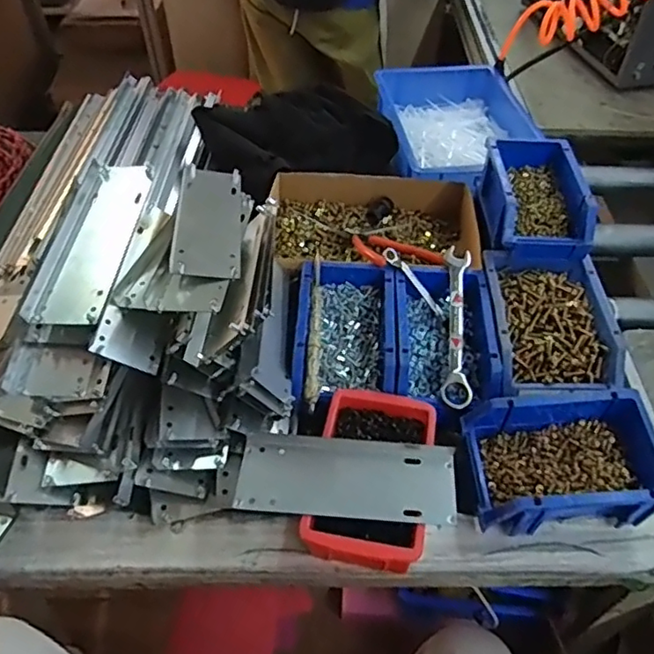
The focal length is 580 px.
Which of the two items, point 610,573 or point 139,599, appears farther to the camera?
point 139,599

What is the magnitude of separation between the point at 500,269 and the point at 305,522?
1.168 ft

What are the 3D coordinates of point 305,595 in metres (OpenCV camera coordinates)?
(-0.028, 0.367, 0.821)

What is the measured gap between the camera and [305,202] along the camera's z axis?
78.6 centimetres

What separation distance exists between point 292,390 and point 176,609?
44.0 centimetres

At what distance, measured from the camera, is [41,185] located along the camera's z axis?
0.792 m

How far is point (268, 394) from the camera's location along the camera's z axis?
1.771 feet

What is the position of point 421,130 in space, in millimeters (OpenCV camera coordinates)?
(147, -306, 876)

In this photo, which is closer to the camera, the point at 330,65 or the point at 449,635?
the point at 449,635

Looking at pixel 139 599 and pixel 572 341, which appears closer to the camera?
pixel 572 341

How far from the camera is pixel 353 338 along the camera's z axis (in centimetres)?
62.7

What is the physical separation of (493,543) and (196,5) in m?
1.637

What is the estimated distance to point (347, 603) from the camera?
79.9 centimetres

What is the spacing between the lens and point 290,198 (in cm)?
79.0

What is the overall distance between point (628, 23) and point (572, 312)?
32.29 inches

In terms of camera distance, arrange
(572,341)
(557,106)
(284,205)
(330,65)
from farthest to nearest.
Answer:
(330,65)
(557,106)
(284,205)
(572,341)

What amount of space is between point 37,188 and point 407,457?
61.6cm

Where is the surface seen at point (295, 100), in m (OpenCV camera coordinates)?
(-0.046, -0.334, 0.835)

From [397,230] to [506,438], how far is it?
328mm

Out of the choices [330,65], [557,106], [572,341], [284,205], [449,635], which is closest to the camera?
[572,341]

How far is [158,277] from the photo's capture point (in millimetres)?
525

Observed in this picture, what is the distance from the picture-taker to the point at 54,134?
0.897 metres

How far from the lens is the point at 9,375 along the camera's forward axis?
503 millimetres
